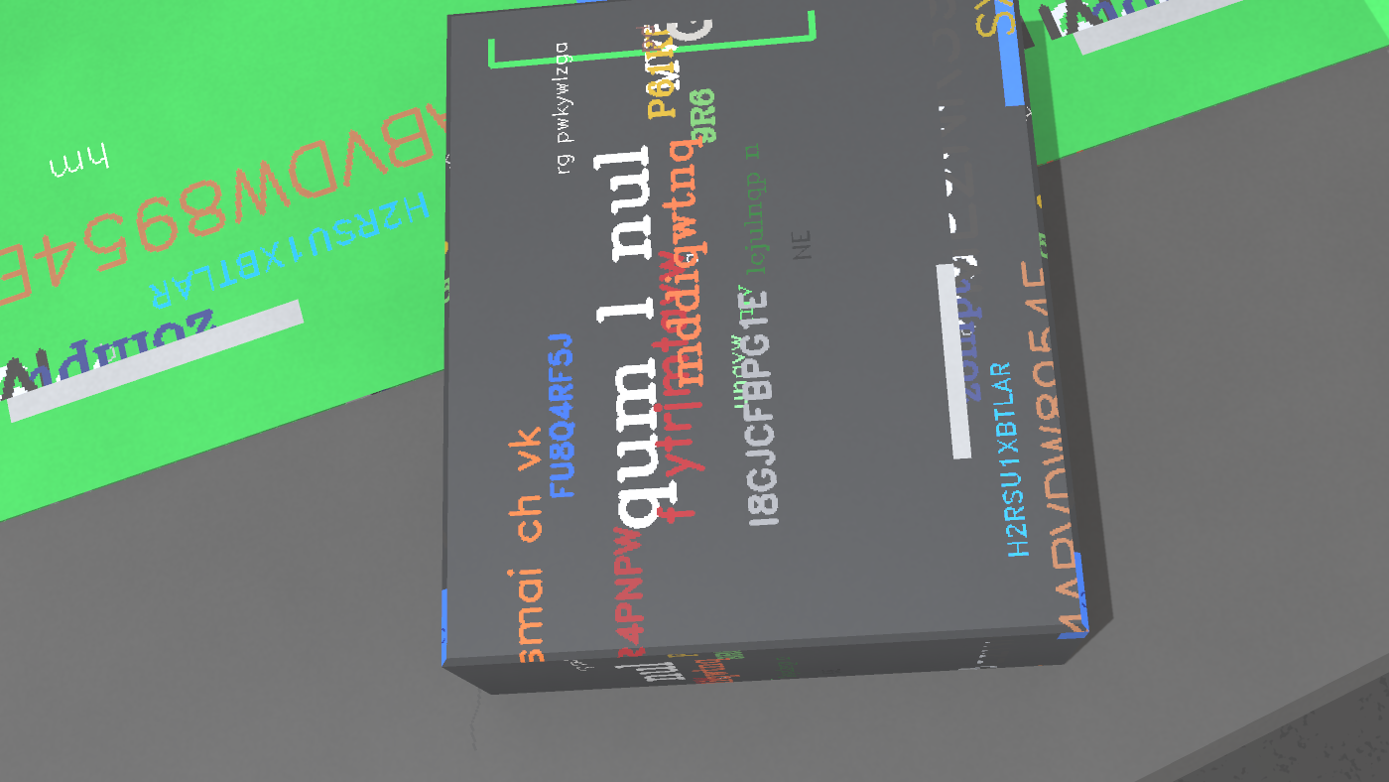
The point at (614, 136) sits 201 millimeters from the camera.
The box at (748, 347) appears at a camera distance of 191 millimeters.
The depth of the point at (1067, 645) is 187 millimeters.
